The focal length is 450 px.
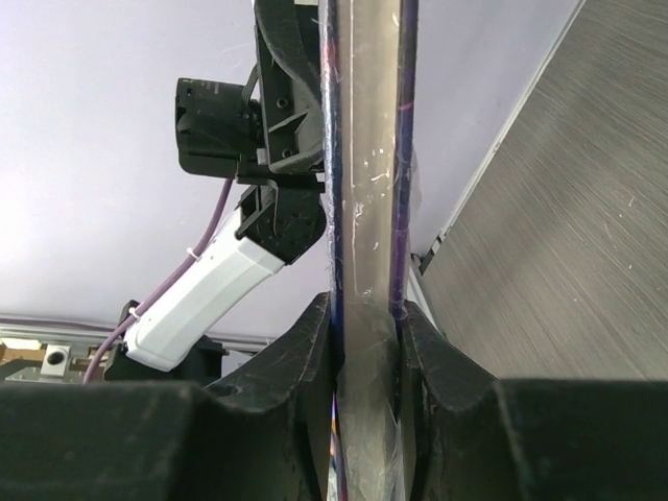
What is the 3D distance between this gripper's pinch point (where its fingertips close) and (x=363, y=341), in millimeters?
38

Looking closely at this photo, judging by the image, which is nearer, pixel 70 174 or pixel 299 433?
pixel 299 433

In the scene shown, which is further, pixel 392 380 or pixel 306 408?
pixel 392 380

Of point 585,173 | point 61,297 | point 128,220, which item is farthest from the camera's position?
point 61,297

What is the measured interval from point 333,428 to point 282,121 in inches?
7.58

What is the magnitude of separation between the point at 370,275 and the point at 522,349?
0.50 m

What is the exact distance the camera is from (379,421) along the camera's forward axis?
4.63 inches

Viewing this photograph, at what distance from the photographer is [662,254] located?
389 mm

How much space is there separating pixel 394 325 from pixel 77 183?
71.7cm

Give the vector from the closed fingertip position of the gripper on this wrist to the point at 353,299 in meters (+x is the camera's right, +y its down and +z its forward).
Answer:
(-0.007, -0.006, -0.041)

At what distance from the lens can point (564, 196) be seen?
1.693ft

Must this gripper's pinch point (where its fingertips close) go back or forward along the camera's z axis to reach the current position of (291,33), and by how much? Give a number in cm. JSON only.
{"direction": "forward", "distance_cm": 10.2}

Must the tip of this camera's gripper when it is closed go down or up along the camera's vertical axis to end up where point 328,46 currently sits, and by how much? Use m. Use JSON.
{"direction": "up", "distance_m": 0.057}

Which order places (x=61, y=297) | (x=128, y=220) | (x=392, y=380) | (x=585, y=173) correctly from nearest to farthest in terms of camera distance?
(x=392, y=380) → (x=585, y=173) → (x=128, y=220) → (x=61, y=297)

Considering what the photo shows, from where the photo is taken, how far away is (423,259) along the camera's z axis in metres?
0.85

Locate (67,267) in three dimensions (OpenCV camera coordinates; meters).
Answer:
(-0.445, 0.029, 0.800)

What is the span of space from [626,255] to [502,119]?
316 mm

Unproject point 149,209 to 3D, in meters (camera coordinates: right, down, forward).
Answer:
(-0.287, -0.065, 0.739)

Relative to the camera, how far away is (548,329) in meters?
0.50

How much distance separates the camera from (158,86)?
2.024 ft

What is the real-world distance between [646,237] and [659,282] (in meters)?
0.05

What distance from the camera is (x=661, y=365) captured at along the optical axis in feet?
1.23

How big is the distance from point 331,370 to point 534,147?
0.56 m

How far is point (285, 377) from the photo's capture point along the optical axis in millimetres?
80

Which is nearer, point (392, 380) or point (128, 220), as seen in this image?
point (392, 380)

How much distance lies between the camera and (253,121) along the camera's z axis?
34.9 cm

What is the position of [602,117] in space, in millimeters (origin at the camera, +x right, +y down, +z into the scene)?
(303, -150, 480)
